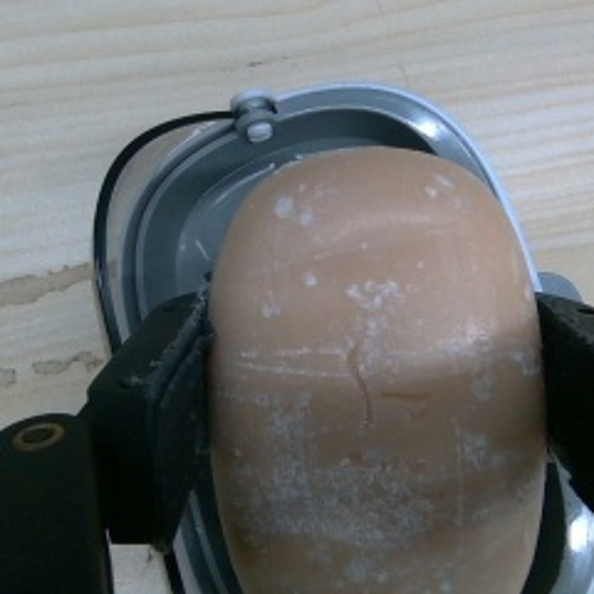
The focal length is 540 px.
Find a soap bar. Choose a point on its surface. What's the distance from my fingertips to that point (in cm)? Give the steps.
Where the fingertips would meet: at (373, 327), depth: about 11.2 cm
Soap bar: at (377, 414), depth: about 7.8 cm
Ahead = object depth - fingertip depth = 7.8 - 11.2 = -3.4 cm
Right of the fingertips: about -0.3 cm
Down from the fingertips: about 1.1 cm
Straight-line distance = sqrt(ahead^2 + right^2 + down^2) = sqrt((-3.4)^2 + (-0.3)^2 + 1.1^2) = 3.6 cm
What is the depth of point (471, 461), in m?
0.080
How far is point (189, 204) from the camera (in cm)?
11.8
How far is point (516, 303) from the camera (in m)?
0.087
